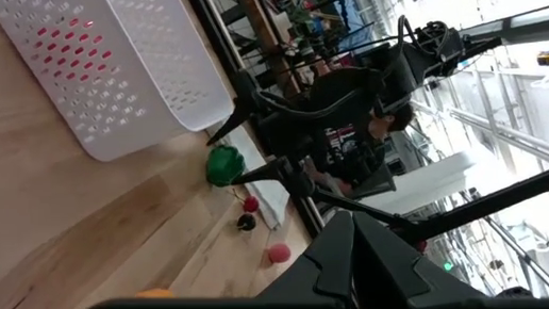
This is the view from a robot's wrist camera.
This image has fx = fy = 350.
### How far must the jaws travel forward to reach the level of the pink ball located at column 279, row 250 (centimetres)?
around 35.7 cm

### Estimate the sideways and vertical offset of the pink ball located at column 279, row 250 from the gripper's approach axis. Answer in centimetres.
8.3 cm to the left; 24.2 cm down

